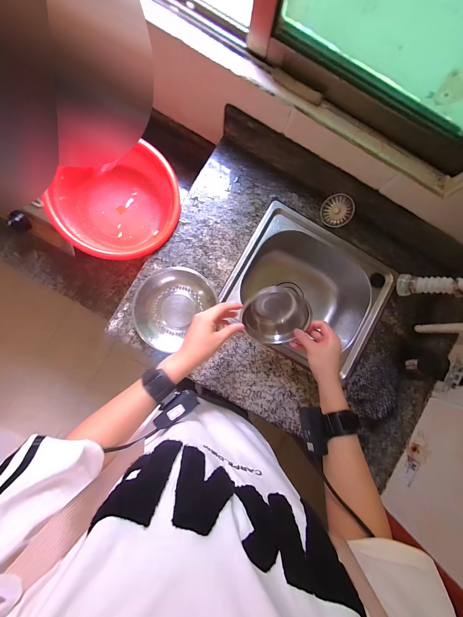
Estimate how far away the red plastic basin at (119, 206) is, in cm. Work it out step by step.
Endpoints: (40, 199), (180, 199)
Physical size ≈ 34.0 cm
Size in pixels = 180 - 40 = 140 px
Focal length ≈ 240 px
Depth = focal length * physical size / size in pixels = 240 * 34.0 / 140 = 58.3 cm
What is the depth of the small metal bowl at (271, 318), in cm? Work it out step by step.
Endpoints: (240, 316), (312, 316)
Physical size ≈ 14.5 cm
Size in pixels = 312 - 240 = 72 px
Depth = focal length * physical size / size in pixels = 240 * 14.5 / 72 = 48.3 cm
